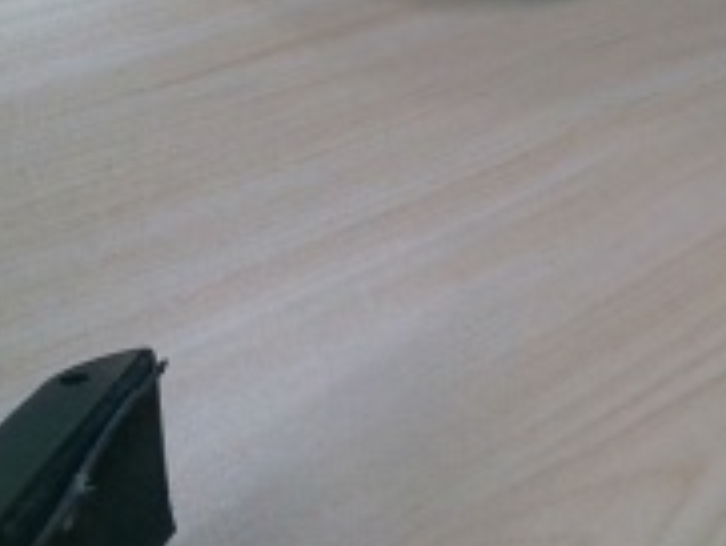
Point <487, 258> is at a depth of 7.0 inches.
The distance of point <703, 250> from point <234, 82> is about 4.4 inches.
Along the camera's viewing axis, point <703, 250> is 7.8 inches out.
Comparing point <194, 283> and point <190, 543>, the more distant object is point <194, 283>.
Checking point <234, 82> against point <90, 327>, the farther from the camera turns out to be point <234, 82>.
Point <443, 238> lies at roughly 7.0 inches from the camera.
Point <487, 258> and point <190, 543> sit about 3.3 inches from each other.
